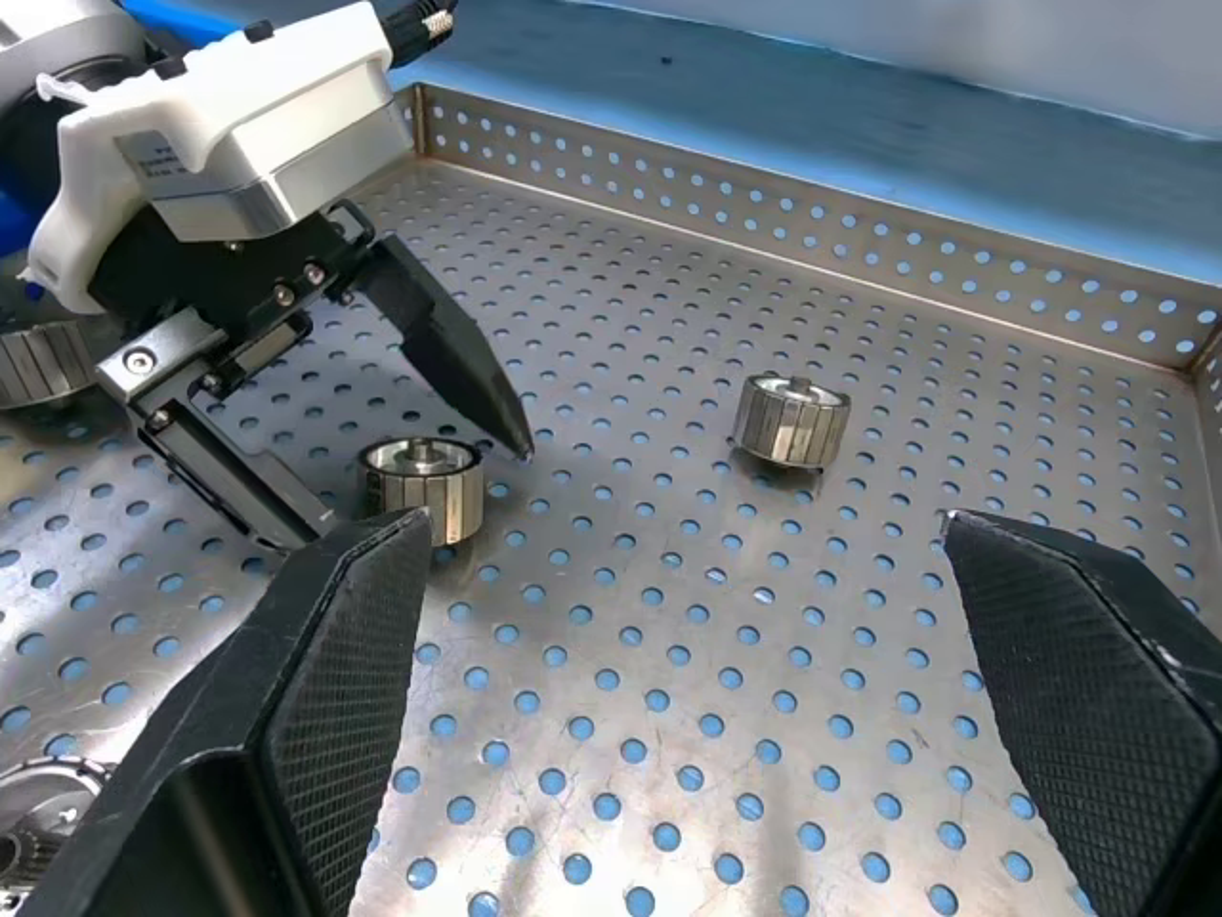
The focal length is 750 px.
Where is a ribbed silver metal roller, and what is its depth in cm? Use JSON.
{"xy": [791, 421], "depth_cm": 23.9}
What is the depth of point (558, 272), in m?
0.340
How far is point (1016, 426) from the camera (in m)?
0.285
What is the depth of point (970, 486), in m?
0.259
